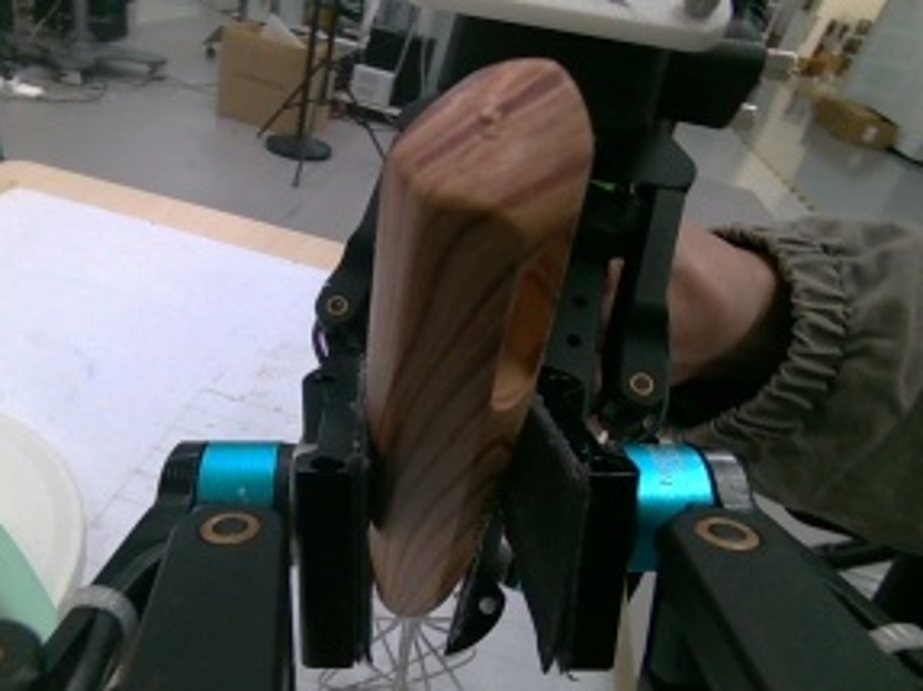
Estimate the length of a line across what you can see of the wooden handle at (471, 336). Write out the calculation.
True size ≈ 2.0 cm
Opposite edges: (370, 311), (541, 354)
Apparent size = √((541 − 370)² + (354 − 311)²) = 176 px
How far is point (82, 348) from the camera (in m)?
0.42
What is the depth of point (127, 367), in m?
0.42
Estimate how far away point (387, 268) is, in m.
0.08
